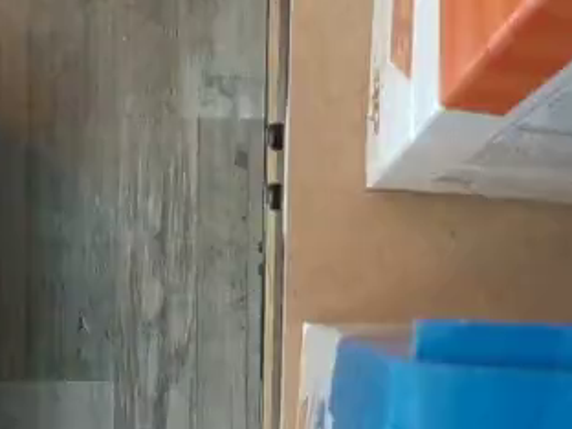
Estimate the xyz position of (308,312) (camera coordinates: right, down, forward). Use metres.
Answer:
(0.007, 0.028, 0.318)

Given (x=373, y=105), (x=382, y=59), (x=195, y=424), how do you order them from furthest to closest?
(x=195, y=424), (x=373, y=105), (x=382, y=59)

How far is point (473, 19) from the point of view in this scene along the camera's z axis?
16.2 cm

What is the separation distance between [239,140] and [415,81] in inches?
32.67

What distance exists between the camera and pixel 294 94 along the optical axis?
323 mm

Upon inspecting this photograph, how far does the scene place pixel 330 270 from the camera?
1.046 ft

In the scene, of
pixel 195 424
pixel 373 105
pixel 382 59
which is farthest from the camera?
pixel 195 424

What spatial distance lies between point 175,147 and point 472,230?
747mm

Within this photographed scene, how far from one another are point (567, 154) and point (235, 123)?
32.81 inches

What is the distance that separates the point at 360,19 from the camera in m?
0.325

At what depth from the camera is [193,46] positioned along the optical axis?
3.463 ft

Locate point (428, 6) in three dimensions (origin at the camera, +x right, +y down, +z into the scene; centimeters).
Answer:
(2.6, -3.8, 20.7)

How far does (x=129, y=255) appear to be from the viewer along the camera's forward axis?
1.037 metres

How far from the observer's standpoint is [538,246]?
12.60 inches

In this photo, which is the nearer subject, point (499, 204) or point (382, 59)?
point (382, 59)

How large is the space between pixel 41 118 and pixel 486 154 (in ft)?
2.808

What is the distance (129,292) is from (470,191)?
2.492ft

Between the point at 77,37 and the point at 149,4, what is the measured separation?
7.3cm

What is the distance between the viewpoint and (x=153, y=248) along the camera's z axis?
1038mm

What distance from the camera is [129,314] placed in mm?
1032

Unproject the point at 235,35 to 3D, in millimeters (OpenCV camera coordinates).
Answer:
(-47, -168, 1058)

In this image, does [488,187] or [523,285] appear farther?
[523,285]

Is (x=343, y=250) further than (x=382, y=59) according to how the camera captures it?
Yes
